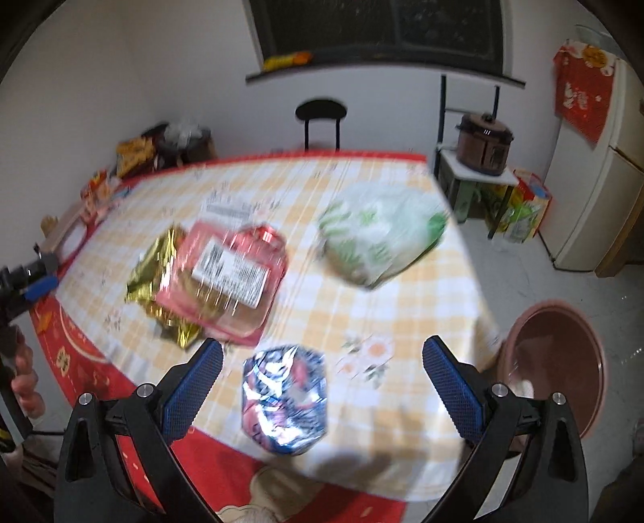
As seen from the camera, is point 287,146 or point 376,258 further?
point 287,146

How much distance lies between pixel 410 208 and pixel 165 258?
1.019 feet

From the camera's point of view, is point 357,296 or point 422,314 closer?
point 422,314

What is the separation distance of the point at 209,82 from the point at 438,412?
1.673m

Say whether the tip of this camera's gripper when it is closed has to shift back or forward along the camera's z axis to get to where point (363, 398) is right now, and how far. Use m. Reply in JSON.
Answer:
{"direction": "forward", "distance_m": 0.100}

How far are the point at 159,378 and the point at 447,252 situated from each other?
0.440 metres

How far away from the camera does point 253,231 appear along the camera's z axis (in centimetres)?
34.8

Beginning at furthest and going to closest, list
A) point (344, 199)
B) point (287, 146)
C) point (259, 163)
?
point (287, 146) → point (259, 163) → point (344, 199)

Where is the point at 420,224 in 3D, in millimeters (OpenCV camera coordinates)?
(124, -54, 286)

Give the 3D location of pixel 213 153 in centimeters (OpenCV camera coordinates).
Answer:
(-68.5, -73.3, 136.2)

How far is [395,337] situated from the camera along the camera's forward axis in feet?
0.857

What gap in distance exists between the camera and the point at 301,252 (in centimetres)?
38.2

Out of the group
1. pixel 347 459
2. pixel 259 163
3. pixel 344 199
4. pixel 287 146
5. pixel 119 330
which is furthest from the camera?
pixel 287 146

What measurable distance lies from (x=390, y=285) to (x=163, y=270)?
0.939ft

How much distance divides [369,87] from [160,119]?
1.369 metres

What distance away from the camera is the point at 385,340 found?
26.4 cm

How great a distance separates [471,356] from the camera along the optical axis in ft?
0.678

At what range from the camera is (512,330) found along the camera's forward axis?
0.886 feet

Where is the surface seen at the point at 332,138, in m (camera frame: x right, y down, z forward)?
(0.071, -0.758, 1.309)

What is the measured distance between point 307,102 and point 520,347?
1.149m

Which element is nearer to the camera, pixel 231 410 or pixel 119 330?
pixel 231 410

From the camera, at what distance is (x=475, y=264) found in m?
1.156

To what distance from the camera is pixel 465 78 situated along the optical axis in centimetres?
85.3

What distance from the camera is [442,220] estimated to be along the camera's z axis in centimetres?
29.1

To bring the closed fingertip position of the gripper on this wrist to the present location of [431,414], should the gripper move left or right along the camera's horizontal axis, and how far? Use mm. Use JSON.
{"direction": "right", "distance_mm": 105}

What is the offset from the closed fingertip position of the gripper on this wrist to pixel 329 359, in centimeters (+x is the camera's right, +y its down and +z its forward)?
(0.9, 6.8, 14.0)

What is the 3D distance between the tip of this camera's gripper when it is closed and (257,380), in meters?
0.150
